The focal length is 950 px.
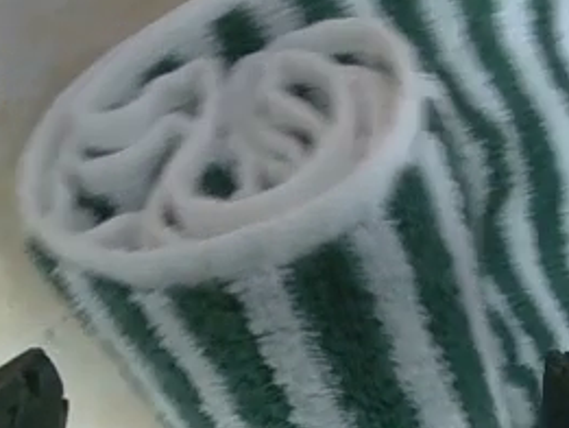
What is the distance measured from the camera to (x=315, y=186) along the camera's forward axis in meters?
0.142

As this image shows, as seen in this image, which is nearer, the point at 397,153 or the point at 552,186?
the point at 397,153

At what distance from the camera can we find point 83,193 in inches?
6.25

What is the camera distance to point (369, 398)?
0.504 ft

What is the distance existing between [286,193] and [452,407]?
5.0 cm

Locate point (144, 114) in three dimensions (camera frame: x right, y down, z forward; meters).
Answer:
(-0.024, -0.017, 0.163)

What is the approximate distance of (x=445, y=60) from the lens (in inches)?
7.84

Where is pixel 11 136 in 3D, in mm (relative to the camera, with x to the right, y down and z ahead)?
(-48, -14, 169)

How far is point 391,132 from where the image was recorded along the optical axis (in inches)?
5.65

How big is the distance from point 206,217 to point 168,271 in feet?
0.036

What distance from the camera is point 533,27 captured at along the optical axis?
21.0 centimetres

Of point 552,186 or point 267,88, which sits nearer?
point 267,88

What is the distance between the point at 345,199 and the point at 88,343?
7.9 cm

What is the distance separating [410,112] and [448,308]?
0.035 metres

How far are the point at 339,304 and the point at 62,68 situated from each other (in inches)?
2.64

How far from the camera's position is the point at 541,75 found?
0.216 m

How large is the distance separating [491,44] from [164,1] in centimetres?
7.3

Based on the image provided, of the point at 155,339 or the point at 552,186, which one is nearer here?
the point at 155,339

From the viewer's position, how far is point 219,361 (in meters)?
0.150

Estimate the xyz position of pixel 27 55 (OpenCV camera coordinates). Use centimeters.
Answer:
(-4.5, -2.7, 16.6)

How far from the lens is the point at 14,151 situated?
0.170 m
